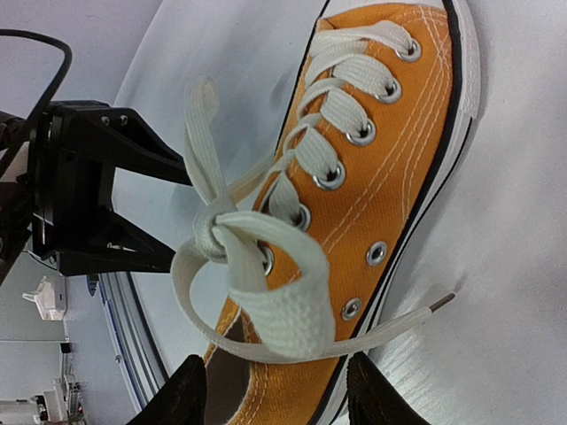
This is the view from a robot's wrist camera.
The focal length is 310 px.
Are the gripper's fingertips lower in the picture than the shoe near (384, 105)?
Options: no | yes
yes
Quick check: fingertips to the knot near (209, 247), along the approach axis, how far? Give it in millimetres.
13 millimetres
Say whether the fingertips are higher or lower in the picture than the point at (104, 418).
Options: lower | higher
higher
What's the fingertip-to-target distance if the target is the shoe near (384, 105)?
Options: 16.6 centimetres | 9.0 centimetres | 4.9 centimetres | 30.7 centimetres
9.0 centimetres
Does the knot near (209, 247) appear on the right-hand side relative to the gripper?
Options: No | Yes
No
